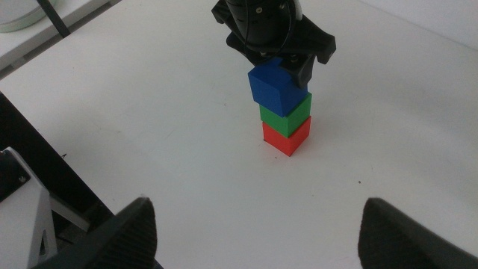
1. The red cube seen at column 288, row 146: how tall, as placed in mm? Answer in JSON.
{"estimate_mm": 49}
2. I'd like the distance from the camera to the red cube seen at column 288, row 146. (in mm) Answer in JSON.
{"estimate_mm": 478}
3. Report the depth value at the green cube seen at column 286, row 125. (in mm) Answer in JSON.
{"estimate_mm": 438}
